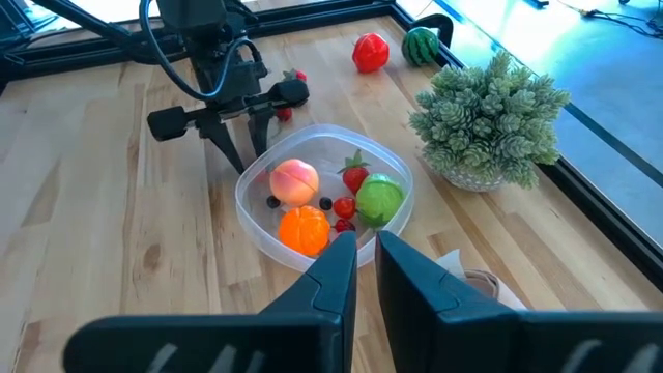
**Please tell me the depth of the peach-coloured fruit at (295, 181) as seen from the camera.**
It's roughly 39 cm from the lens.

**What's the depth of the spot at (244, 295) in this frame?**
Looks like 34 cm.

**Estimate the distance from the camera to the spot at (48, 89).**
Depth: 60 cm.

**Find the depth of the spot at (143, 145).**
Depth: 50 cm.

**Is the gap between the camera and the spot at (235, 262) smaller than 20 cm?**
no

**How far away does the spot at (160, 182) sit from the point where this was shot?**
Roughly 45 cm from the viewpoint.

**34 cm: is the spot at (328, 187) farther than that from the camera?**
yes

